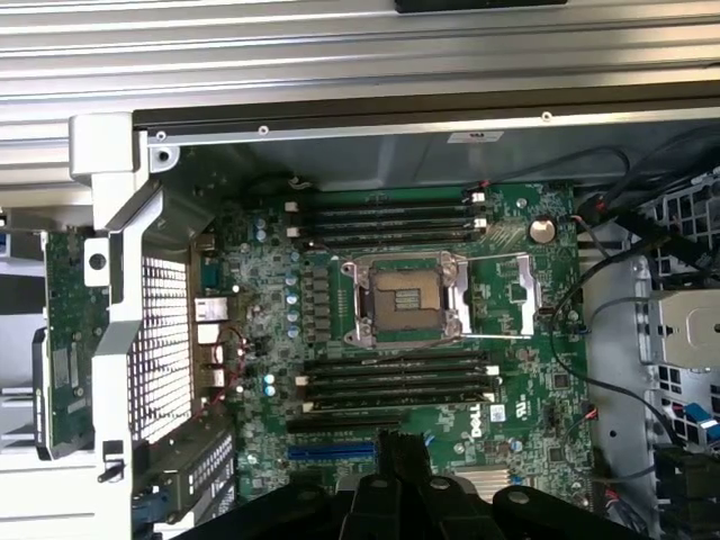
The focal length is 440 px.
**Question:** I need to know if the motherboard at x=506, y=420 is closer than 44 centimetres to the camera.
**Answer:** yes

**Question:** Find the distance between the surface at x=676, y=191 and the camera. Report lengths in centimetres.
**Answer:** about 33.5 centimetres

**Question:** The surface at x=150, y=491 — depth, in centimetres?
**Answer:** about 23.8 centimetres

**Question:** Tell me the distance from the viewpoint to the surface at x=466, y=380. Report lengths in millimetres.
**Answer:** about 350 millimetres

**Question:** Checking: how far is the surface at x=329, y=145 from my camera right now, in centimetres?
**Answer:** about 23.2 centimetres

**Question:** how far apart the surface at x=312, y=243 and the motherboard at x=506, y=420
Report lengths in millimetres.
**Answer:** about 210 millimetres

